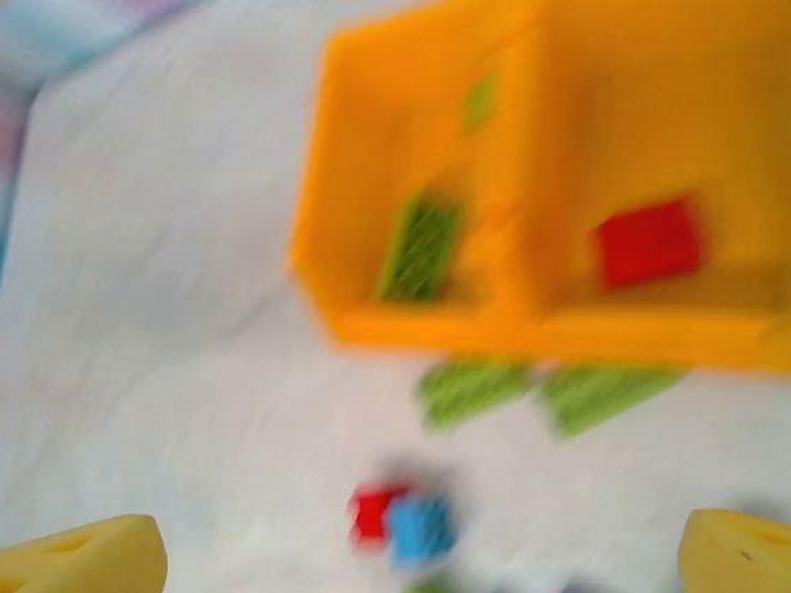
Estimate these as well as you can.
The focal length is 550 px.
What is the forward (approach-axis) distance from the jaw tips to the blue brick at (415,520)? 5.8 inches
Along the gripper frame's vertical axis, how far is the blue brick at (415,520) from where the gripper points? 5.6 inches down
